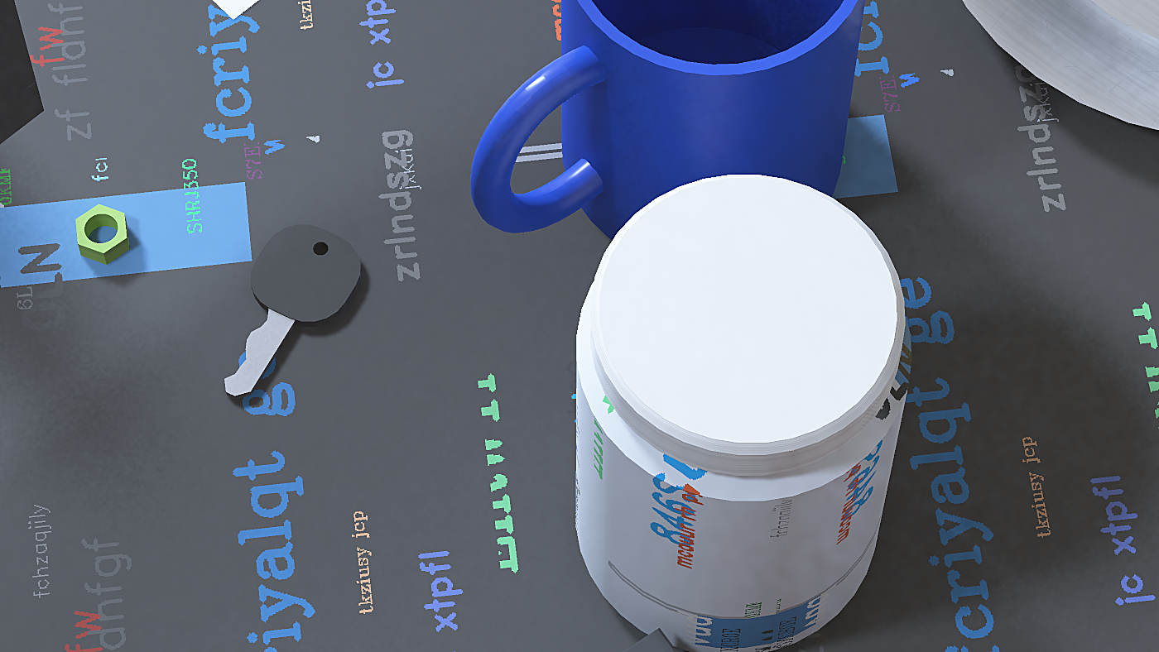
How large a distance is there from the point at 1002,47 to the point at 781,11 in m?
0.060

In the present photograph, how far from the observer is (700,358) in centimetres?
75.4

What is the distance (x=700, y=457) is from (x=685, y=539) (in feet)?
0.130

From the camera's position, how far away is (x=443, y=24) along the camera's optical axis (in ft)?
3.065

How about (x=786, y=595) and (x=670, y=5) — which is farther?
(x=670, y=5)

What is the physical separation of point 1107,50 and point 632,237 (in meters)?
0.206

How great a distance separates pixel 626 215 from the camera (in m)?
0.887

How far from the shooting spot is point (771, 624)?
830 millimetres

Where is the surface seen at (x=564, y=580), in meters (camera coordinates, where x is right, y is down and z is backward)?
(-0.004, 0.064, -0.861)

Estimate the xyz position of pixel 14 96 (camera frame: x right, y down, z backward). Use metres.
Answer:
(-0.126, -0.051, -0.769)

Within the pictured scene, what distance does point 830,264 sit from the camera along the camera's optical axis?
0.765m

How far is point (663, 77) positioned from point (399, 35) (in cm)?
13.6

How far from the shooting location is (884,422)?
76.8 centimetres

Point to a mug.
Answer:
(675, 106)

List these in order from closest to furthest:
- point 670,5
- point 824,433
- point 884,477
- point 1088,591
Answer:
point 824,433 < point 884,477 < point 1088,591 < point 670,5

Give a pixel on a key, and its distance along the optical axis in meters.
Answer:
(295,294), 0.894 meters

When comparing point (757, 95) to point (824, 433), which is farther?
point (757, 95)

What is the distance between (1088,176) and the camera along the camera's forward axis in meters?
0.914

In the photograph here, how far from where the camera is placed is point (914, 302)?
89.7 cm
